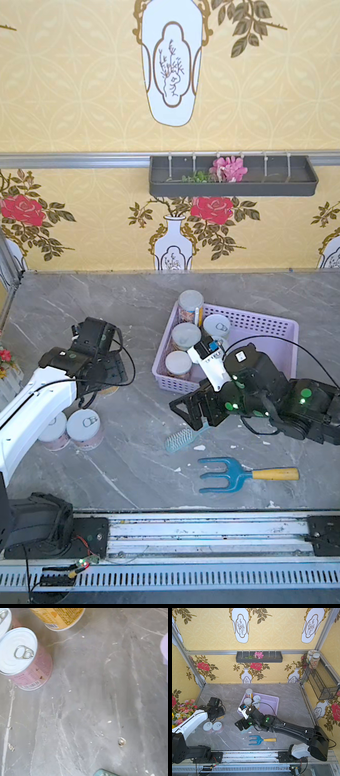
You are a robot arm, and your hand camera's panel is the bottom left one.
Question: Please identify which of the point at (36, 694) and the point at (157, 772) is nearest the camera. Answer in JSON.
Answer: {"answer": "point at (157, 772)"}

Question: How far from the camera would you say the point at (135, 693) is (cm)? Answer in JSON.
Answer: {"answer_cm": 30.9}

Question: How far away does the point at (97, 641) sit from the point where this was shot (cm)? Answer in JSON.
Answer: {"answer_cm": 34.9}

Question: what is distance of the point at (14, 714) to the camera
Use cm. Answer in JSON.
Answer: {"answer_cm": 34.1}

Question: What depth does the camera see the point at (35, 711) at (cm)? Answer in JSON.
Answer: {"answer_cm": 33.5}

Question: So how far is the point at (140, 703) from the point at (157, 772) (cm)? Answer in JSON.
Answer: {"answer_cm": 8.1}

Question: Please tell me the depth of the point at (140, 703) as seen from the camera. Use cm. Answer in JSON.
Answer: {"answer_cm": 30.4}

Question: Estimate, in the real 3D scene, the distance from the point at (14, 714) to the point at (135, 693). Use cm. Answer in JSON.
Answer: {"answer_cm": 18.9}

